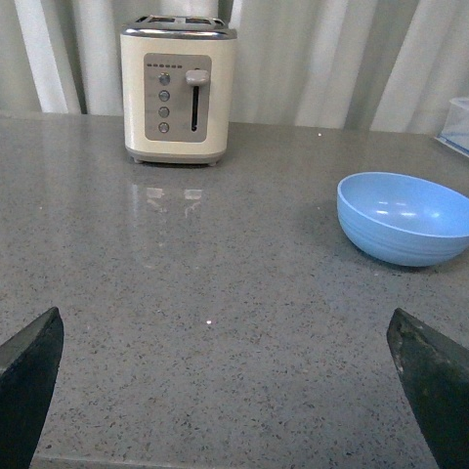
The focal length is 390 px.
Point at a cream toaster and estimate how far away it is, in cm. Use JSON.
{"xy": [178, 59], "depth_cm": 47.4}
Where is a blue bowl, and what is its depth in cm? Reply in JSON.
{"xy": [407, 220], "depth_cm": 42.3}
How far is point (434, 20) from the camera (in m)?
0.644
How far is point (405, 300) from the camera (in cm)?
33.4
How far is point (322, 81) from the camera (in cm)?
71.8
